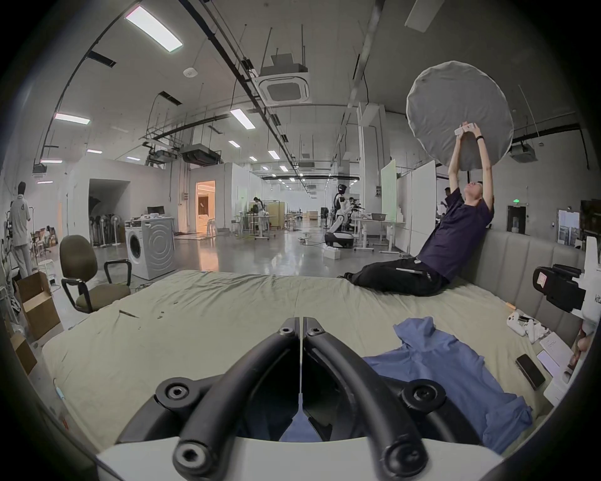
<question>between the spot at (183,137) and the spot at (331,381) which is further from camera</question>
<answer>The spot at (183,137)</answer>
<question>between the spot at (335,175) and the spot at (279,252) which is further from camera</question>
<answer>The spot at (335,175)</answer>
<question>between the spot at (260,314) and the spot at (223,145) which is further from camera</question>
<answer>The spot at (223,145)</answer>
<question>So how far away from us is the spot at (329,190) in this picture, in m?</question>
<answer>7.01 m</answer>
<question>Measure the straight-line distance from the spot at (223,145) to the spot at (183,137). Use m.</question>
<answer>1.81 m</answer>
